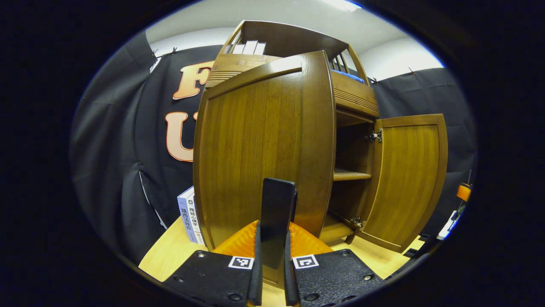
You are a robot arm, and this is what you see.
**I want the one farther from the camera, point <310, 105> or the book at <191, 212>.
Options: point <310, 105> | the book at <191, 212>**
the book at <191, 212>

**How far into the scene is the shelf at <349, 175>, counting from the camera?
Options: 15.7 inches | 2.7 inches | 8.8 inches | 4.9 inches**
15.7 inches

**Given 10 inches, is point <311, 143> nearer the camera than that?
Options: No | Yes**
Yes

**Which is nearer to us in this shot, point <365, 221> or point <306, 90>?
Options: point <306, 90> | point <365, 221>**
point <306, 90>

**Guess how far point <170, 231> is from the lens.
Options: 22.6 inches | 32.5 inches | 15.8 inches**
15.8 inches

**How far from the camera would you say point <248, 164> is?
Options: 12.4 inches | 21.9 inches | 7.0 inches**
7.0 inches

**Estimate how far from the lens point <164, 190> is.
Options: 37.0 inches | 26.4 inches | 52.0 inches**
26.4 inches

